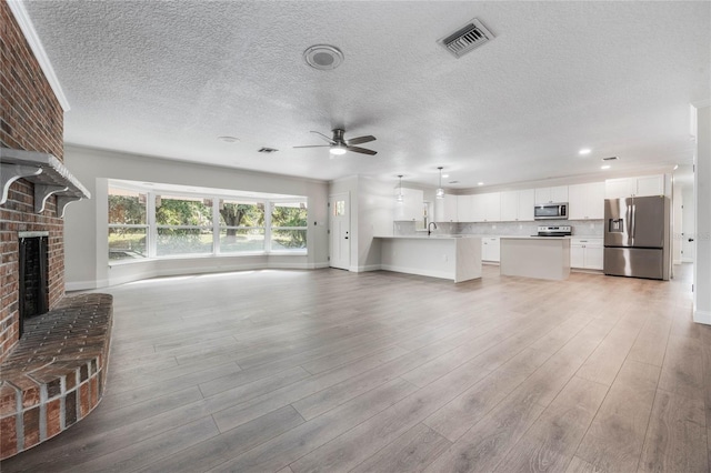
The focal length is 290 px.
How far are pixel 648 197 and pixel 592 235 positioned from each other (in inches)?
59.9

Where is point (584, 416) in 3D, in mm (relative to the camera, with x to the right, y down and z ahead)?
(1279, 1006, 1638)

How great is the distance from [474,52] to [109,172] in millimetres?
6125

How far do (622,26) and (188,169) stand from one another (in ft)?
22.0

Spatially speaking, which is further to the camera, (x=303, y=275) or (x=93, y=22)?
(x=303, y=275)

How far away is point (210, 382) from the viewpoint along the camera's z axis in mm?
2016

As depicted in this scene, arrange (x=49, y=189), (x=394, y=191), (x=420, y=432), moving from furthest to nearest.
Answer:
1. (x=394, y=191)
2. (x=49, y=189)
3. (x=420, y=432)

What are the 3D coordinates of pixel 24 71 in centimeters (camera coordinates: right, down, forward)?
(-239, -119, 212)

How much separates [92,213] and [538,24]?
667 cm

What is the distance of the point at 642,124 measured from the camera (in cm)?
387

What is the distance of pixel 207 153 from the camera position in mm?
5363

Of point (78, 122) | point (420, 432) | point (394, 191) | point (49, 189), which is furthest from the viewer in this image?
point (394, 191)

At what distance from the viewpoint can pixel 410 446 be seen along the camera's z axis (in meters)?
1.41

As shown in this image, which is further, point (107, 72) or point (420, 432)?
point (107, 72)

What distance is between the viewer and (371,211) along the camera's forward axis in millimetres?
7664

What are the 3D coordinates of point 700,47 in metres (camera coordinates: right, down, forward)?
(2.62, -1.44, 2.23)

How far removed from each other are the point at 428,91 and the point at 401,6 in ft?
4.02

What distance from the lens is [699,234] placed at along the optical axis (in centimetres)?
326

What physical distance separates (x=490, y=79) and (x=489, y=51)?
0.47 m

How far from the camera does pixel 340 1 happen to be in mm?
1820

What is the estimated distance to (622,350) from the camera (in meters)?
2.52

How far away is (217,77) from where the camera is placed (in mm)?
2697
